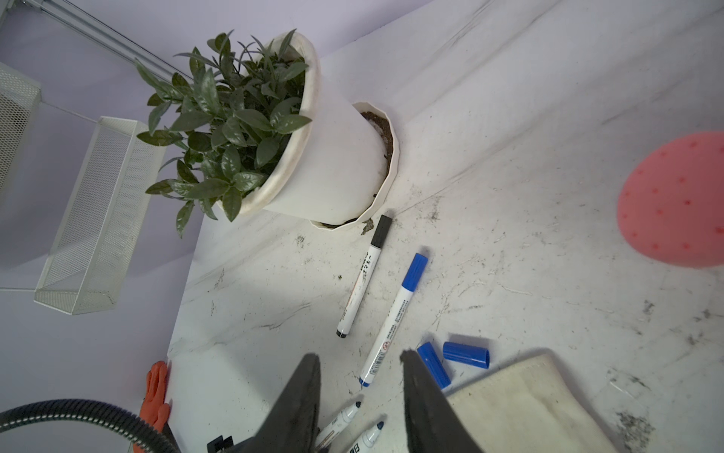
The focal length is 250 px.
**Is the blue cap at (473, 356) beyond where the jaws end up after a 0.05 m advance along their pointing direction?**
yes

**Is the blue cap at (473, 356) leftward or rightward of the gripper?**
right

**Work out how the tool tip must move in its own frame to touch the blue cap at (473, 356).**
right 0.094 m, down 0.093 m, forward 0.071 m

